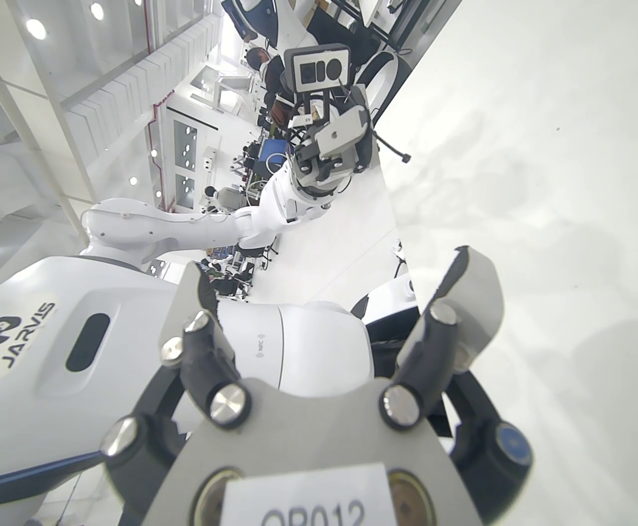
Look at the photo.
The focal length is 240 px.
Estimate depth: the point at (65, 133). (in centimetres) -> approx. 338.9 centimetres
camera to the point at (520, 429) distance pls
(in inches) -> approx. 6.7 inches
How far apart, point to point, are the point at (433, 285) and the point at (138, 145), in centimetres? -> approx. 685.3 centimetres
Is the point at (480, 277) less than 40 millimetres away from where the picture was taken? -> no
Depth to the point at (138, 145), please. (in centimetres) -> approx. 501.5 centimetres
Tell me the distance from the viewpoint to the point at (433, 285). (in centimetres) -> approx. 26.9 centimetres
